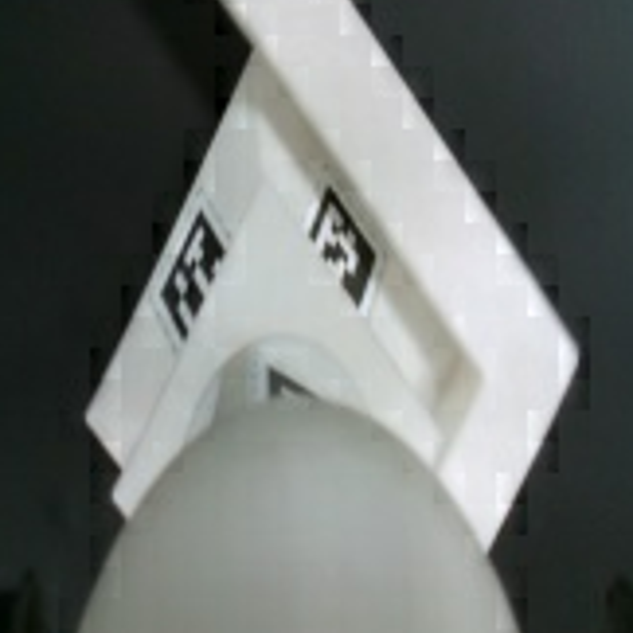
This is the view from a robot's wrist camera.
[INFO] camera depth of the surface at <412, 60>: 203 millimeters
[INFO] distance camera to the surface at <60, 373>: 201 millimeters
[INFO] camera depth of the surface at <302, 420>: 79 millimeters
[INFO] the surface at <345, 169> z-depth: 175 millimeters
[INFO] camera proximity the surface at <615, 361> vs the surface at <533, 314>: the surface at <533, 314>
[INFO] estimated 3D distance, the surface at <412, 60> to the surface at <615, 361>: 90 millimeters
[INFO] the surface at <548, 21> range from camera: 206 millimeters
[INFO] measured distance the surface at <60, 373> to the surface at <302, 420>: 148 millimeters
